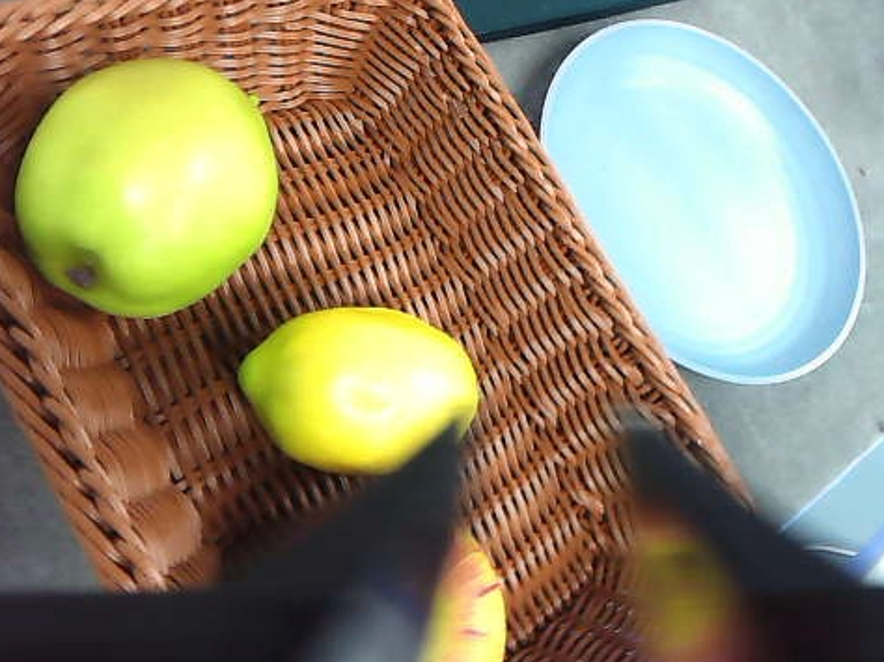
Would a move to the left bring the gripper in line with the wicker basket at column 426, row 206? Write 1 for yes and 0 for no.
1
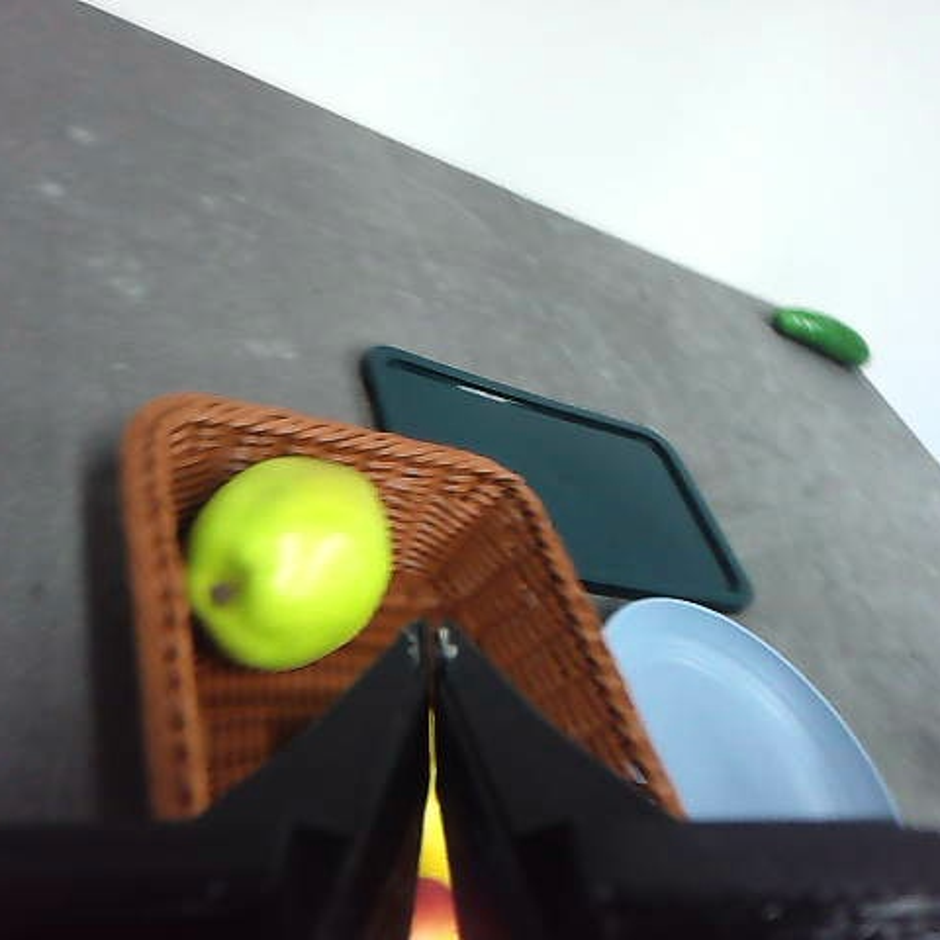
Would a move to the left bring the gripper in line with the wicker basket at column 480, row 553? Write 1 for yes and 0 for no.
0
